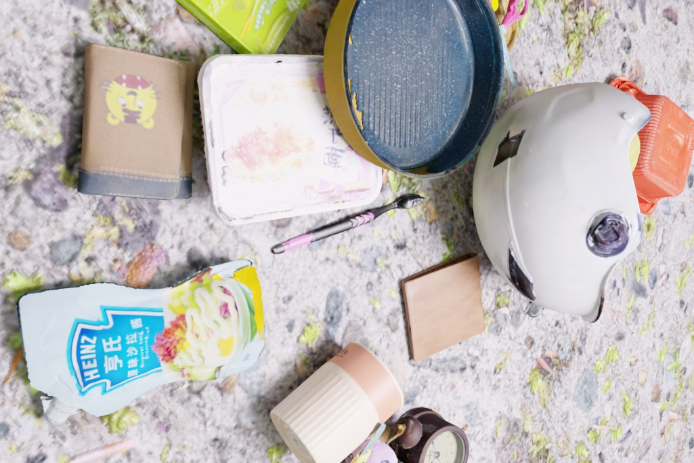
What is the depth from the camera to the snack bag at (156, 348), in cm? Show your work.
Edges: (26, 361), (265, 323)
True span across the line of sight ≈ 20.0 cm
Apparent span = √((265 − 26)² + (361 − 323)²) = 242 px
Focal length ≈ 620 px
Depth = focal length × true span / apparent span = 620 × 20.0 / 242 = 51.2 cm
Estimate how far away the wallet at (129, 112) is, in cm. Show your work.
Edges: (134, 51), (134, 197)
True span across the line of sight ≈ 11.6 cm
Apparent span = 197 − 51 = 146 px
Depth = focal length × true span / apparent span = 620 × 11.6 / 146 = 49.3 cm
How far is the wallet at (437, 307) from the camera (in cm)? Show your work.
Edges: (475, 253), (414, 360)
True span across the line of sight ≈ 14.4 cm
Apparent span = √((475 − 414)² + (360 − 253)²) = 123 px
Depth = focal length × true span / apparent span = 620 × 14.4 / 123 = 72.6 cm
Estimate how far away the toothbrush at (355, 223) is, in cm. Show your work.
Edges: (271, 249), (421, 196)
True span across the line of sight ≈ 16.3 cm
Apparent span = √((421 − 271)² + (249 − 196)²) = 159 px
Depth = focal length × true span / apparent span = 620 × 16.3 / 159 = 63.6 cm
